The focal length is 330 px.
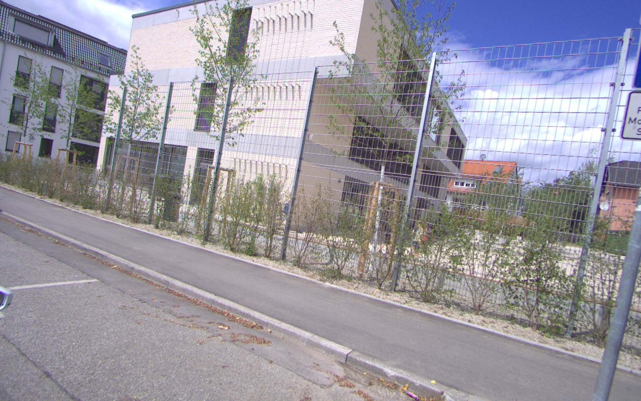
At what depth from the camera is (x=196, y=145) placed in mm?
18640

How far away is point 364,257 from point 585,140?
385 cm

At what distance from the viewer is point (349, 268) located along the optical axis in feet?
24.5

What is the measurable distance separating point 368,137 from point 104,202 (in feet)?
29.5

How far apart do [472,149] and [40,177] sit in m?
15.8

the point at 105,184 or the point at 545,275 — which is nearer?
the point at 545,275

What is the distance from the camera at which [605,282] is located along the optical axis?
14.1 ft

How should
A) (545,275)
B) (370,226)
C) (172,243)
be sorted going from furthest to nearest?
(172,243)
(370,226)
(545,275)

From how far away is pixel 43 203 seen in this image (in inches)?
464

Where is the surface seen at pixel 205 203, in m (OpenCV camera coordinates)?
(-2.90, -0.15, 8.20)

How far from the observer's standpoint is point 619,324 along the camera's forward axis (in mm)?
5040

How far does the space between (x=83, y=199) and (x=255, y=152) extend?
738cm

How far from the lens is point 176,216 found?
359 inches

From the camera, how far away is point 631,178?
33.8 m

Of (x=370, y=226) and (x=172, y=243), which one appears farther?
(x=172, y=243)

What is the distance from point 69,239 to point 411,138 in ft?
24.4

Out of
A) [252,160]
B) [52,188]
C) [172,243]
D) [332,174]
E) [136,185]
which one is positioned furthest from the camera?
[332,174]

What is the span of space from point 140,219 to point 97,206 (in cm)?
197

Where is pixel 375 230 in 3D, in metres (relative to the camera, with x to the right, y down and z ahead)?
(0.98, 0.36, 5.97)

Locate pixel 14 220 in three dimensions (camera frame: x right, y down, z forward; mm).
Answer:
(-7835, 256, 8405)

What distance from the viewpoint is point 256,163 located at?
1625cm

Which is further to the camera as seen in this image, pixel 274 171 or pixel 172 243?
pixel 274 171

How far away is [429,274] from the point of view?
5533 millimetres
